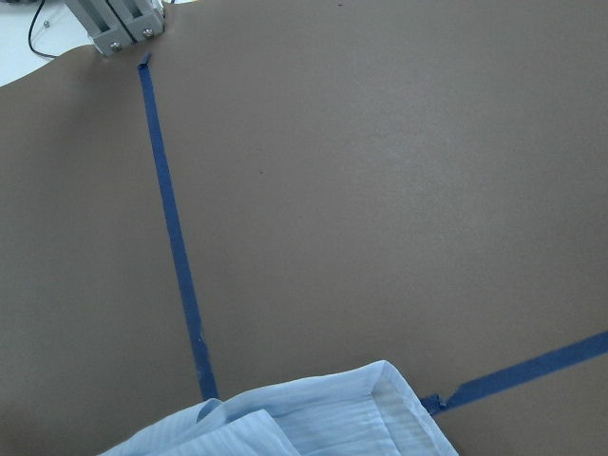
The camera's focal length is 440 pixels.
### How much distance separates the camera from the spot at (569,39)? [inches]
Roughly 12.6in

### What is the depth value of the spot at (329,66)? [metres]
Roughly 0.359m

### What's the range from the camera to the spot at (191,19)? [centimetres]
Roughly 41.7cm

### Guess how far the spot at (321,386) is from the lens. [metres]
Roughly 0.254m

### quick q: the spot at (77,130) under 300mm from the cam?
No

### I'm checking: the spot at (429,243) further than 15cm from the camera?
Yes

